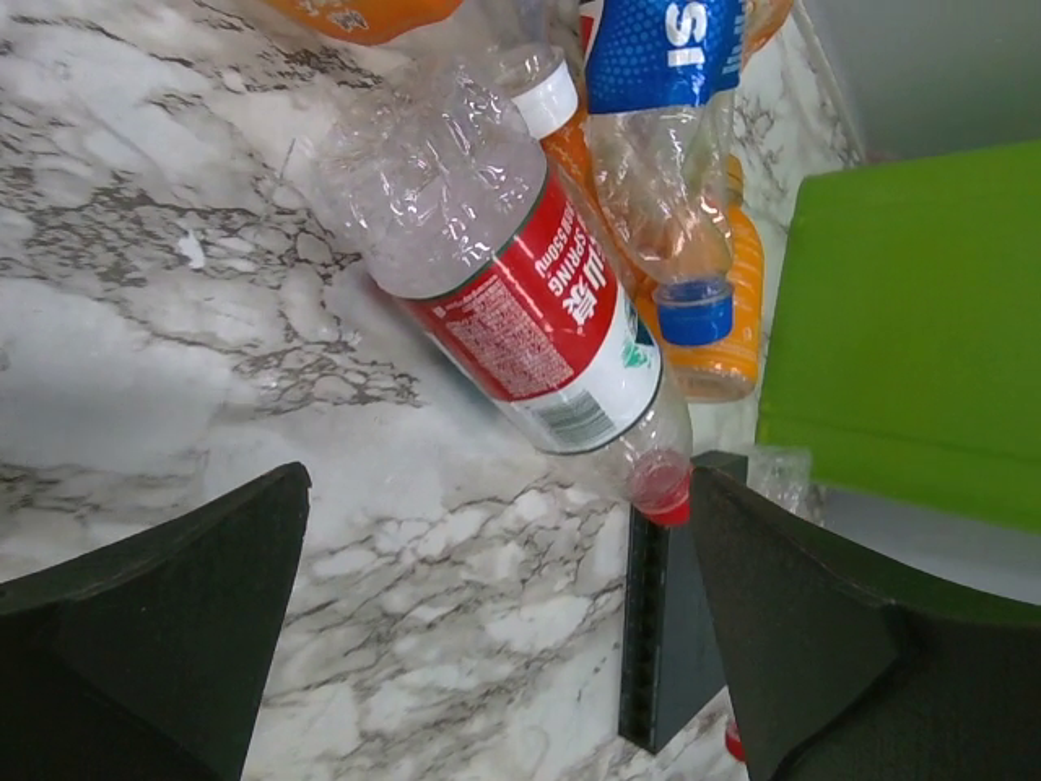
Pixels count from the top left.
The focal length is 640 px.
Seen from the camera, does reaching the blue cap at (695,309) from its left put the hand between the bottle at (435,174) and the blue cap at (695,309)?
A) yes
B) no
A) yes
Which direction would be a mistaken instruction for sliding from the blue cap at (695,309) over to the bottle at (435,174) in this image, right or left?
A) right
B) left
A) right
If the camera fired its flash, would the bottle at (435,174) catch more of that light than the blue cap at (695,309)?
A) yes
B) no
A) yes
